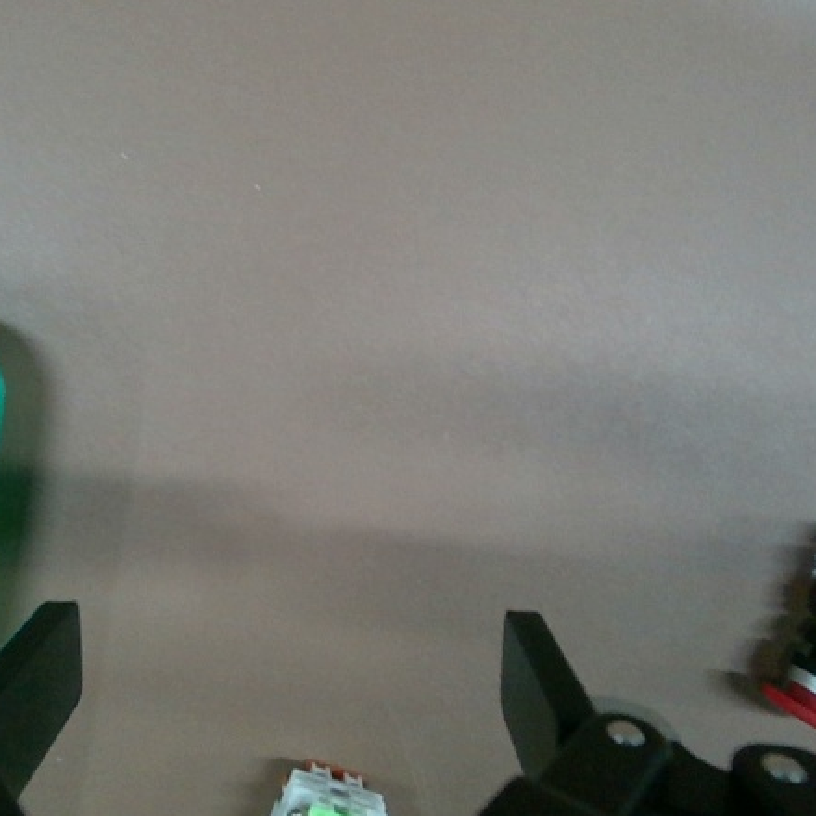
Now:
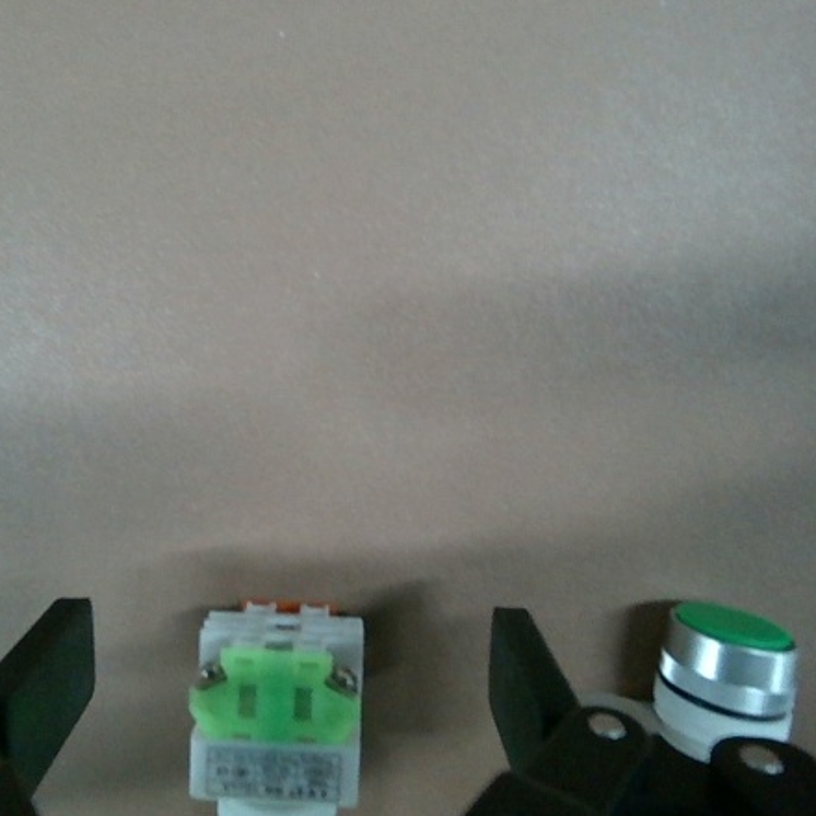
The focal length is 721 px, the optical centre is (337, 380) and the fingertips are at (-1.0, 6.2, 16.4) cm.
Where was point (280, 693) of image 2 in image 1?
out of view
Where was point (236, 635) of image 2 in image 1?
[313, 794]
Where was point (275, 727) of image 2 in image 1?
out of view
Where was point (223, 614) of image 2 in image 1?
[300, 773]
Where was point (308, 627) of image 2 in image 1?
[353, 796]
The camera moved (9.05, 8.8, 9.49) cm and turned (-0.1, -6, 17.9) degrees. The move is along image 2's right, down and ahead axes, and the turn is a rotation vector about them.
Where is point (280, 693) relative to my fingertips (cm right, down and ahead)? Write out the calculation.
In image 1: out of view, so can't triangulate
Estimated depth ≈ 15.0 cm
Right of the camera = (x - centre x) * depth / focal length = (280 - 337) * 15.0 / 721 = -1.2 cm
Down from the camera = (y - centre y) * depth / focal length = (693 - 380) * 15.0 / 721 = 6.5 cm
Offset = (right, down, depth) - fingertips = (-1.2, 6.5, 15.0) - (-1.0, 6.2, 16.4) = (-0.2, 0.3, -1.4) cm
Between the fingers? yes
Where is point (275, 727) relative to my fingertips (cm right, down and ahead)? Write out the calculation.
In image 1: out of view, so can't triangulate
Estimated depth ≈ 15.0 cm
Right of the camera = (x - centre x) * depth / focal length = (275 - 337) * 15.0 / 721 = -1.3 cm
Down from the camera = (y - centre y) * depth / focal length = (727 - 380) * 15.0 / 721 = 7.2 cm
Offset = (right, down, depth) - fingertips = (-1.3, 7.2, 15.0) - (-1.0, 6.2, 16.4) = (-0.3, 1.0, -1.4) cm
Between the fingers? yes
